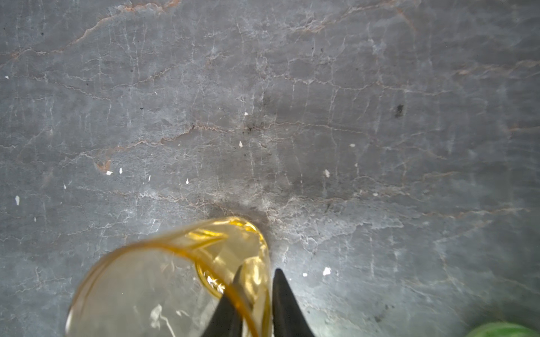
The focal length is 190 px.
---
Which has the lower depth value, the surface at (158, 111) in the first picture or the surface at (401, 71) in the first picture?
I'd say the surface at (401, 71) in the first picture.

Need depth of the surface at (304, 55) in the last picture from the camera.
15.0 centimetres.

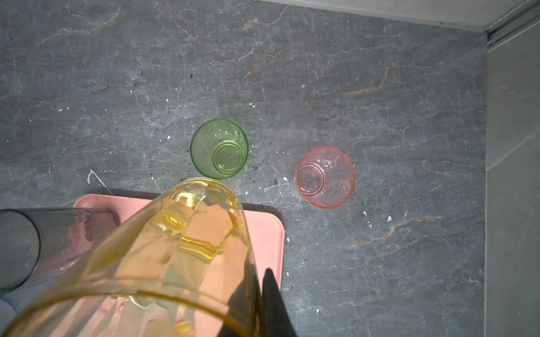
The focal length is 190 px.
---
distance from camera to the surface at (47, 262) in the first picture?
About 20.1 centimetres.

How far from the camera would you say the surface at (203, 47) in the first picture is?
That's 16.9 centimetres.

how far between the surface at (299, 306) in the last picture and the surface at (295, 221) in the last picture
Straight line: 14.0 centimetres.

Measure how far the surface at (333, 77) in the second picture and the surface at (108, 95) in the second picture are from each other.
Close to 44.5 centimetres.

